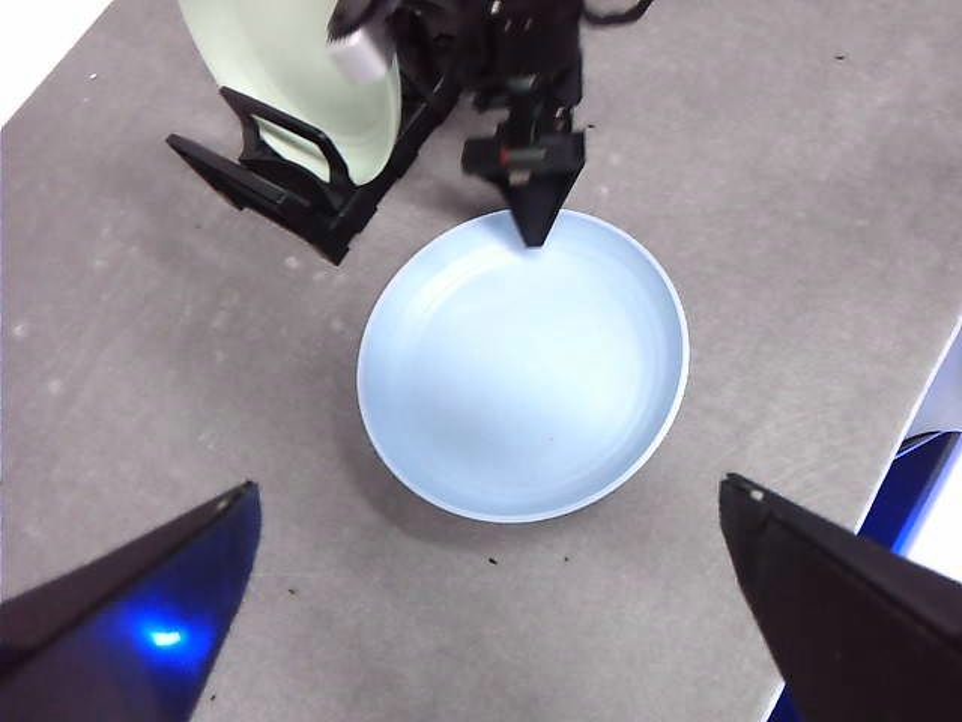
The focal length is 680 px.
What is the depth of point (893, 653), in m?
0.086
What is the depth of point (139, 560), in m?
0.097
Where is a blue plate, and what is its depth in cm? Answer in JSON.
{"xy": [522, 372], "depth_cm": 42.0}
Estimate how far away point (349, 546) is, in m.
0.414
